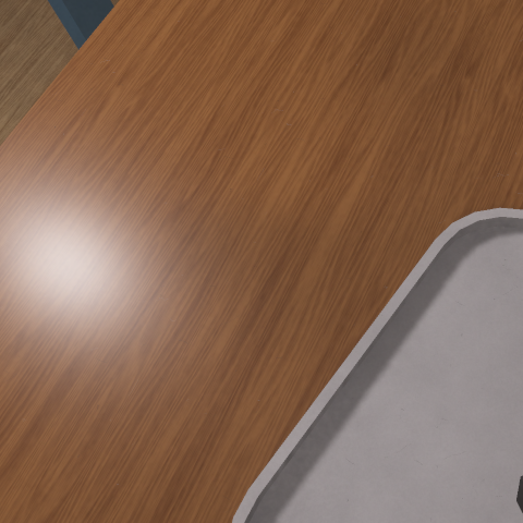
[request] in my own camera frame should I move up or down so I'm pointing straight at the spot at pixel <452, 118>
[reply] up
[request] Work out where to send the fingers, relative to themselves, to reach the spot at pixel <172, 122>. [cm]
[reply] 8.6 to the left / 1.9 up / 36.7 forward
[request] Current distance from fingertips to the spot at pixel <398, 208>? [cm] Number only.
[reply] 29.6
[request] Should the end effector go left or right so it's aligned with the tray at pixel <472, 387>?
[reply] right
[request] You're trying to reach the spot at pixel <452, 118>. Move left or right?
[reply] right
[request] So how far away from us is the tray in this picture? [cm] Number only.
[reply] 30.1
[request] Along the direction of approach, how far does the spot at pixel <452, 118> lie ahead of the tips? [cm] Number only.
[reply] 33.1
